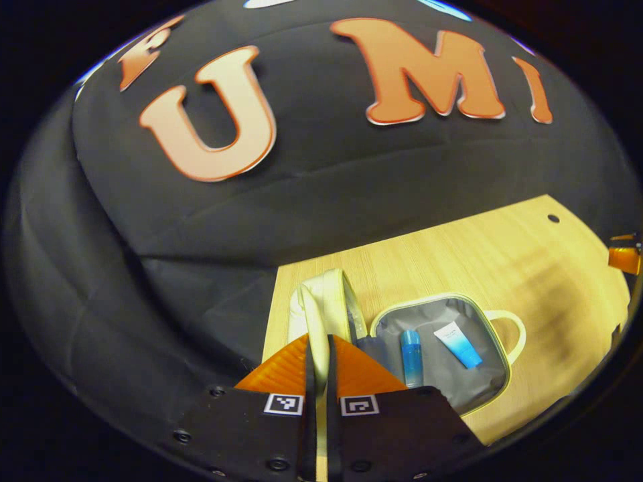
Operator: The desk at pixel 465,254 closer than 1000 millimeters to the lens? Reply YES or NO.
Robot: YES
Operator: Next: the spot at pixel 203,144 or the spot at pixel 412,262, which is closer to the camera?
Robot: the spot at pixel 203,144
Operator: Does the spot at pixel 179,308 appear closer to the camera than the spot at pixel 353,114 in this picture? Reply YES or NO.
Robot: NO
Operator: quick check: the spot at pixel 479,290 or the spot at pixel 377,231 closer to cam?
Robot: the spot at pixel 479,290
